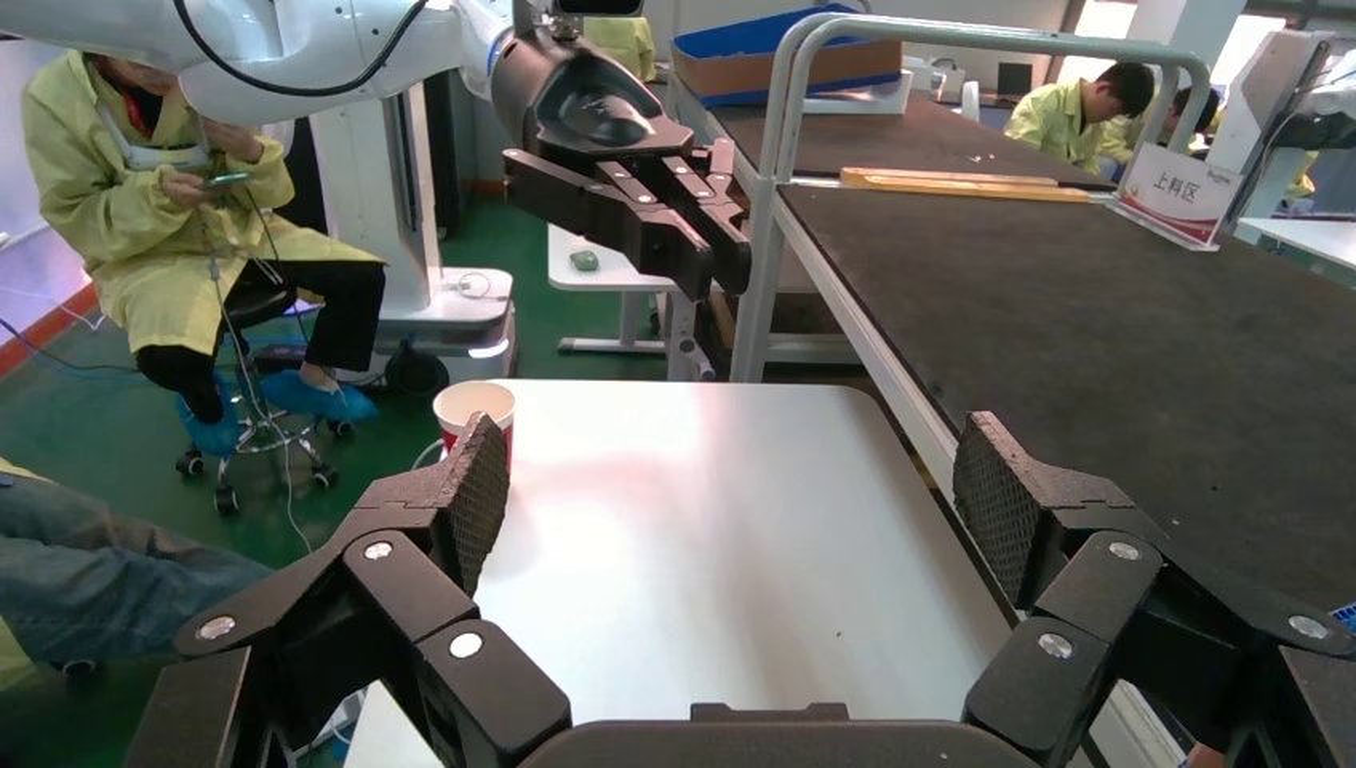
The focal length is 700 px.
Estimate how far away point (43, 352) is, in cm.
243.0
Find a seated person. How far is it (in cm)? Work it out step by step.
Pixel: (178, 210)
Opposite edges: (103, 307), (285, 151)
Size in the image = √((285 - 103)² + (307 - 151)²) = 240 px
Actual size ≈ 53.4 cm
Depth = focal length × actual size / size in the image = 700 × 53.4 / 240 = 155.8 cm
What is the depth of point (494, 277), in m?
2.427
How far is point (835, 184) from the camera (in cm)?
114.2
